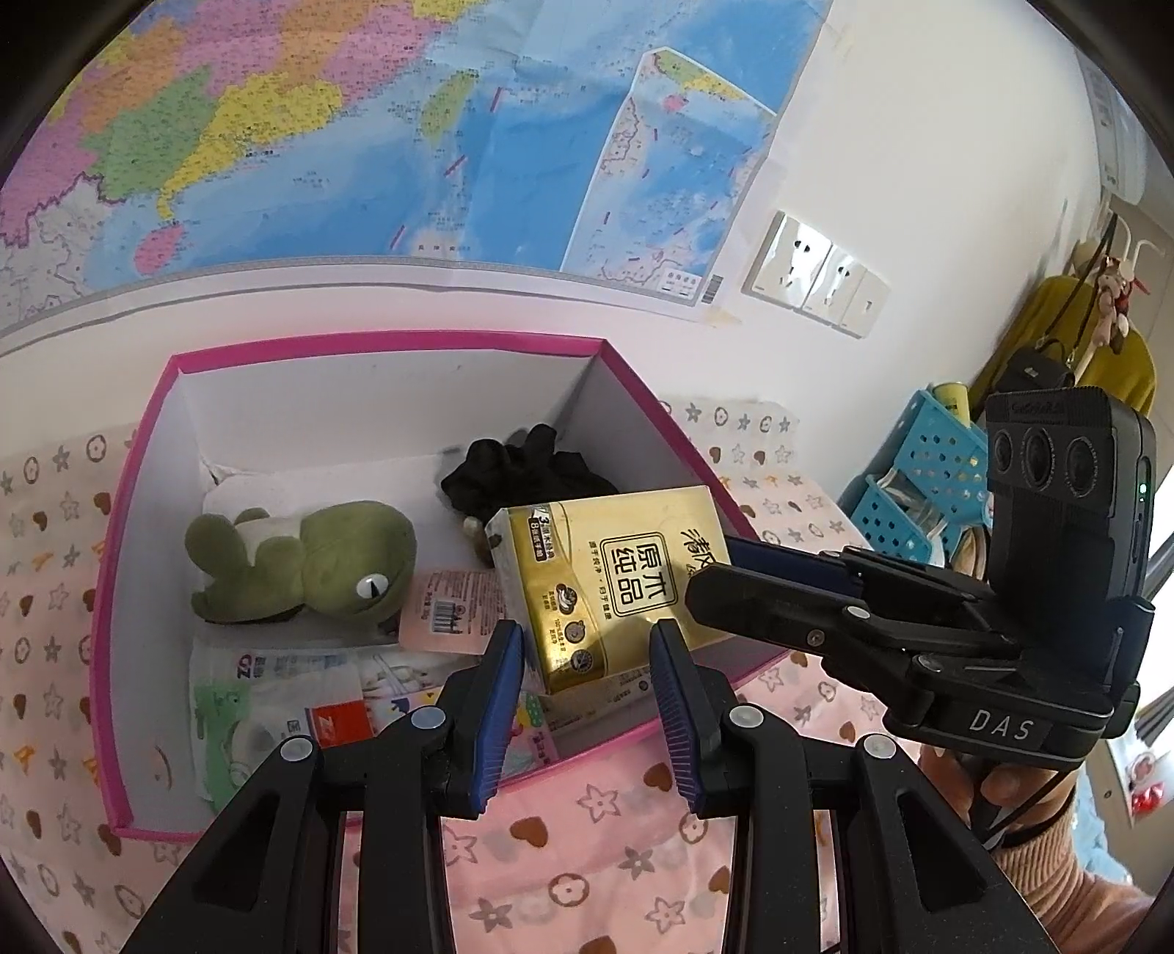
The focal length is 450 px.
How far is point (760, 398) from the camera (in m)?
0.486
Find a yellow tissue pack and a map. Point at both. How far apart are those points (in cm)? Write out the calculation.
Yellow tissue pack: at (593, 571), depth ≈ 12.5 cm
Map: at (596, 140), depth ≈ 21.4 cm
Offset in the image plane ≈ 25.3 cm
Depth offset = 21.4 − 12.5 = 8.9 cm
Straight-line distance = √(offset in the image plane² + depth offset²) = √(25.3² + 8.9²) = 26.8 cm
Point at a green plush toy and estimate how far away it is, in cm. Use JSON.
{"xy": [344, 561], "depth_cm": 18.9}
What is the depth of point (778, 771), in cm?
6.2
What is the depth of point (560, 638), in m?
0.116
